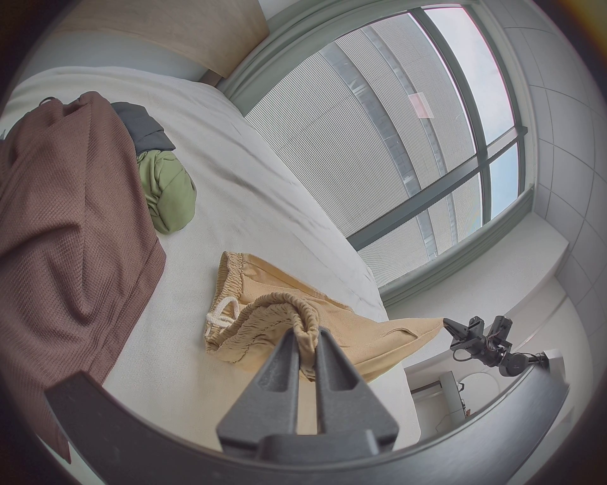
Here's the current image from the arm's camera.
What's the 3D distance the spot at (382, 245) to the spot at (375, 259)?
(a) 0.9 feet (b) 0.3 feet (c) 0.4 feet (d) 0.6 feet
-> d
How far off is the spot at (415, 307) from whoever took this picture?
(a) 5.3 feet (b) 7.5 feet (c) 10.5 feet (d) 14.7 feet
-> a
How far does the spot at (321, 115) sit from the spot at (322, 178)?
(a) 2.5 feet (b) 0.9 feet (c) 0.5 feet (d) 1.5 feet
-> d
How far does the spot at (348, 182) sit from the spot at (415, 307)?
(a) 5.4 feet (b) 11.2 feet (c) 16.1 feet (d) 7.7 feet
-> a
